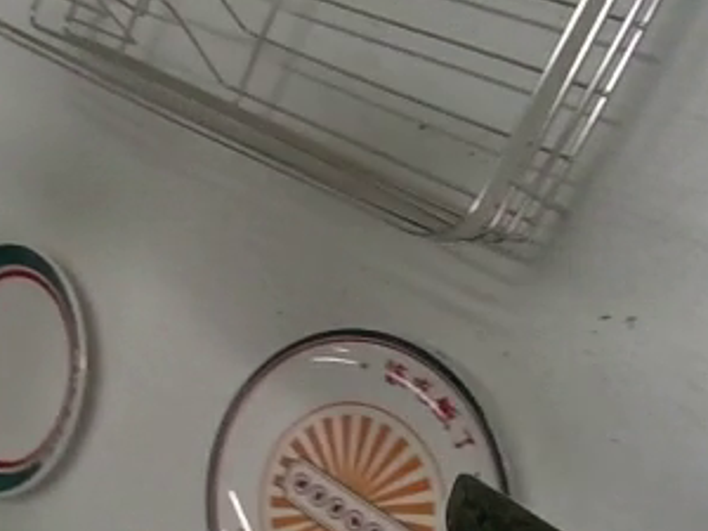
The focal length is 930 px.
Which is further into the scene, the spot at (232, 371) or the spot at (43, 260)?
=> The spot at (43, 260).
Could you estimate how far the rack at (395, 1) is from the camera? Use mm.
=> About 514 millimetres.
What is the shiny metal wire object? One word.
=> Rack
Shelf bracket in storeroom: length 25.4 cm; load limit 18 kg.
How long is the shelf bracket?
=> The shelf bracket is 25.4 cm long.
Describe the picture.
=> A metal wire rack and two round, decorated dishes sit on a pale surface, with a dark object at the bottom edge that may be part of a gripper.
If I'm looking through this camera, how far away is the spot at (130, 369)? Use mm.
=> About 577 millimetres.
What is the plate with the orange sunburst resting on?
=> It is resting on a pale, flat surface.
How far back from the lens is the spot at (95, 93)? Use mm.
=> About 635 millimetres.
